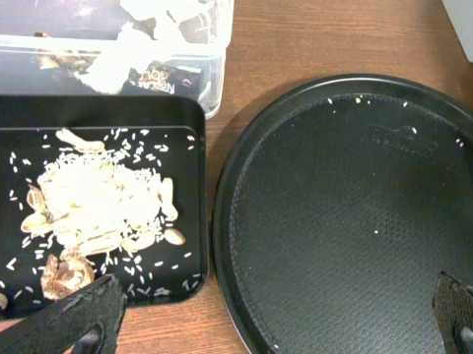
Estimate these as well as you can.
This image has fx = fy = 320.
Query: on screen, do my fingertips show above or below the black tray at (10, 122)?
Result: Below.
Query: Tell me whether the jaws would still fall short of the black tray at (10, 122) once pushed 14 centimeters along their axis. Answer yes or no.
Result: Yes.
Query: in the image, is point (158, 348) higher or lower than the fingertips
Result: Lower.
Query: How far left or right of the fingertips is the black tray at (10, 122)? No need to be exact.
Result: Left 26 centimeters.
